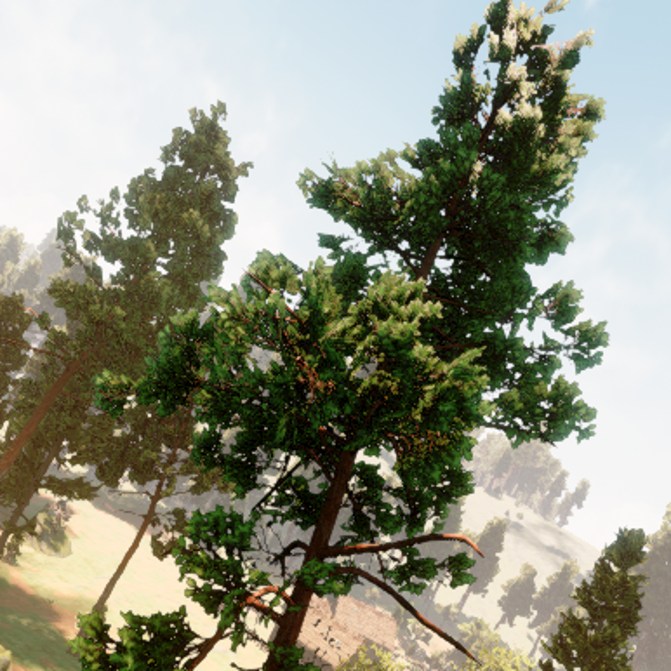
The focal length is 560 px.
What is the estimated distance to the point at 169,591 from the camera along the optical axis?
72.3m

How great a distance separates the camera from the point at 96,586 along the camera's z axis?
62492 millimetres

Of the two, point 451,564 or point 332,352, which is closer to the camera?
point 332,352

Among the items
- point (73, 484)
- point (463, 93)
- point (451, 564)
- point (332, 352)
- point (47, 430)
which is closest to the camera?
point (332, 352)

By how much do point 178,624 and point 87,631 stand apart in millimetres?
1358

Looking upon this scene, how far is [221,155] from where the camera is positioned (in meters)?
45.5

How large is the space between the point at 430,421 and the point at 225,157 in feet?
130

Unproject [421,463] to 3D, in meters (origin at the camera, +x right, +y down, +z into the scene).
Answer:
(1.37, 2.10, 8.95)

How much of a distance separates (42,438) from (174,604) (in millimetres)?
34772

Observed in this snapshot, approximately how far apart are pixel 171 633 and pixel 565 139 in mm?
11327

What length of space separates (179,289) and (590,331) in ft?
123

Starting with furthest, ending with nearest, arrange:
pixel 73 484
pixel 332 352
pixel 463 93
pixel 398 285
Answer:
pixel 73 484 → pixel 463 93 → pixel 398 285 → pixel 332 352

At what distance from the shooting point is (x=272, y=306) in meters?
8.07

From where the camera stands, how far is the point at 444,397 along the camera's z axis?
7898mm

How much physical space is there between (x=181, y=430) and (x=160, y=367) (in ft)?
120

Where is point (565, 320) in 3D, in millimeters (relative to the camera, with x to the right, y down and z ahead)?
(4456, -198, 11536)

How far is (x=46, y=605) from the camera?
163ft

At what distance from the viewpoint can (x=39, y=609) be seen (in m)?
47.9

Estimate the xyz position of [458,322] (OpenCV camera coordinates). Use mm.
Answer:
(2702, -206, 13003)

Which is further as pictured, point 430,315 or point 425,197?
point 425,197

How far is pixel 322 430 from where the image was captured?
36.3ft

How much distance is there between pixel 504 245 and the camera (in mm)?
12142
